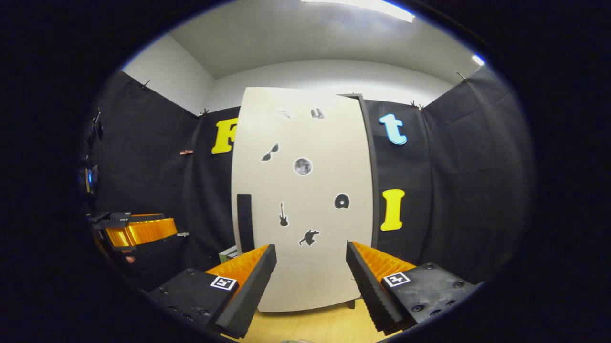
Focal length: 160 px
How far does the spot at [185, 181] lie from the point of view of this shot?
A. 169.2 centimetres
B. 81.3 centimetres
B.
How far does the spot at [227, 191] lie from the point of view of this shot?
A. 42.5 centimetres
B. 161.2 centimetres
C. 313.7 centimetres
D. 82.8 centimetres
D.
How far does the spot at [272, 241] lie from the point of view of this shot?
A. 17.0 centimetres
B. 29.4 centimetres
B.
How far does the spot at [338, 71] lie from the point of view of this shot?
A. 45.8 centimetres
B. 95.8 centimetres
B.
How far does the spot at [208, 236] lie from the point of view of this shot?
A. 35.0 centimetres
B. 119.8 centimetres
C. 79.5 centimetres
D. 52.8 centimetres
C.
